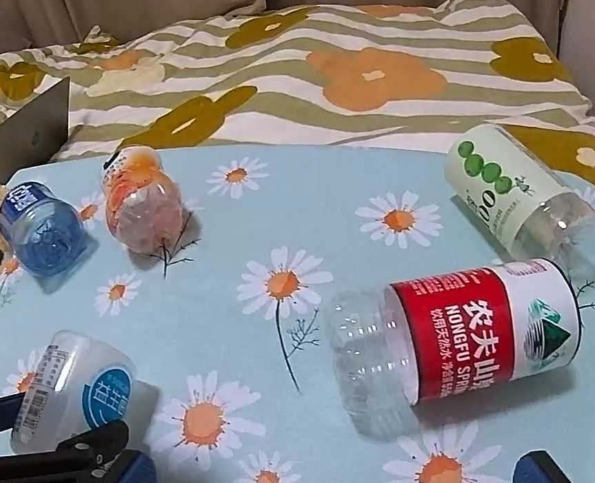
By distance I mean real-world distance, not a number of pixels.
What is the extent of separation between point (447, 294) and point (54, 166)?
48.9 cm

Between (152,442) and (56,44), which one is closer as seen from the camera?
(152,442)

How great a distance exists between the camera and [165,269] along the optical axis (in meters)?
0.31

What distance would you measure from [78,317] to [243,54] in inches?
36.73

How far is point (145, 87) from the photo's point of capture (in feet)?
3.37

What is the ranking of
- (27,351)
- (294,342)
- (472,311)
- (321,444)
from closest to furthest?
1. (472,311)
2. (321,444)
3. (294,342)
4. (27,351)

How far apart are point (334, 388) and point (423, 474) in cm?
6.9

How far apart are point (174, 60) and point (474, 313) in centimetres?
118.2

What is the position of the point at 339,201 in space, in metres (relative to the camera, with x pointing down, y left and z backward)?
(-0.031, -0.032, -0.326)

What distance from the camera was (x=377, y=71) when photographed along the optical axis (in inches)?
33.91

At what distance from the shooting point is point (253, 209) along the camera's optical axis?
1.097 ft

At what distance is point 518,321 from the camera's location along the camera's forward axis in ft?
0.57

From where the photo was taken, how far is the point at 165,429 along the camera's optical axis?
0.22 metres

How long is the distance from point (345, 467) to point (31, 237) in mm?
290

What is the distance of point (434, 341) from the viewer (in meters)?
0.17

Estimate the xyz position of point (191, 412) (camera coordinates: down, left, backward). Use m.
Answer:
(0.096, 0.063, -0.226)

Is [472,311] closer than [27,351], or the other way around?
[472,311]

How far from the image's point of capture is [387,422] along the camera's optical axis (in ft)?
0.67

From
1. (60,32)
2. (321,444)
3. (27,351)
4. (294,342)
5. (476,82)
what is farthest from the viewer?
(60,32)

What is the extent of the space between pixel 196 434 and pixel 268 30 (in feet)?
3.88

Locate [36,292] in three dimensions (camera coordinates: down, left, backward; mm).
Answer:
(32, 232, -323)

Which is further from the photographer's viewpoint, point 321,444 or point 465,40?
point 465,40

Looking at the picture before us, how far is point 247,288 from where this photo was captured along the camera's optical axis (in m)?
0.28
